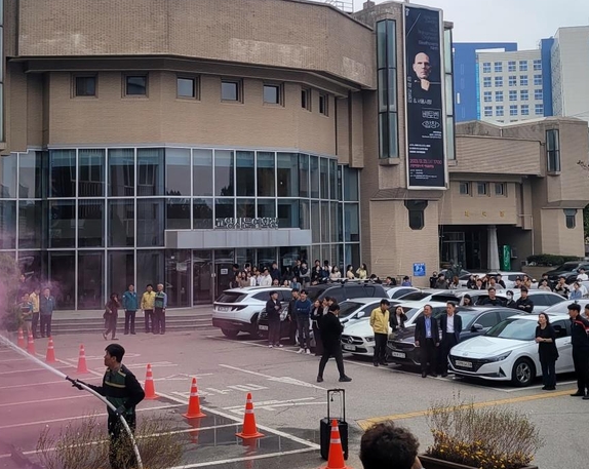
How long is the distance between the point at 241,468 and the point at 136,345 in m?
14.5

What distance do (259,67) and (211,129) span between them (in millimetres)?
3502

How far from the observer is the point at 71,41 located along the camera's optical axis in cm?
3441

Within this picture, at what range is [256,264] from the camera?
37463 millimetres

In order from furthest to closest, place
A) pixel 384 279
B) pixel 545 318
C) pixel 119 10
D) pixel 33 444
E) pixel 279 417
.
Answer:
pixel 384 279 → pixel 119 10 → pixel 545 318 → pixel 279 417 → pixel 33 444

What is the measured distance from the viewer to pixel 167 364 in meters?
20.5

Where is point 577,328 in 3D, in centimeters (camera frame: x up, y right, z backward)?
(-161, 491, -1510)

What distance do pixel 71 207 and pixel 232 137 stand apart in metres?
7.63

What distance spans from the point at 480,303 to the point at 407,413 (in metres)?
11.7

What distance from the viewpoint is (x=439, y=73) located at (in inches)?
1744

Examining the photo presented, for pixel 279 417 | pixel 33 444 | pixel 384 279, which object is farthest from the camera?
pixel 384 279

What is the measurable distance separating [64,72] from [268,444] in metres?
27.7

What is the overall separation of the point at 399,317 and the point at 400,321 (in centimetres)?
13

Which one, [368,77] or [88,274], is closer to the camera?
[88,274]

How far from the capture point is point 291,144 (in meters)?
39.4

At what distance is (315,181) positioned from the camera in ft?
134

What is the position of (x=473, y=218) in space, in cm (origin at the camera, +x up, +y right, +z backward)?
(119, 1212, -5808)

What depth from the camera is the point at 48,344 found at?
22073 mm

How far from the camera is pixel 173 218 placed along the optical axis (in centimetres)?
3587

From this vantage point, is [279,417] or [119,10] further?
[119,10]

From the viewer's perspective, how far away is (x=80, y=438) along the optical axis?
269 inches

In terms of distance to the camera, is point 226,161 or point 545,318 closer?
point 545,318

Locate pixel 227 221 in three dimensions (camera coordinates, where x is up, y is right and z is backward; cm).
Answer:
(62, -293, -3696)
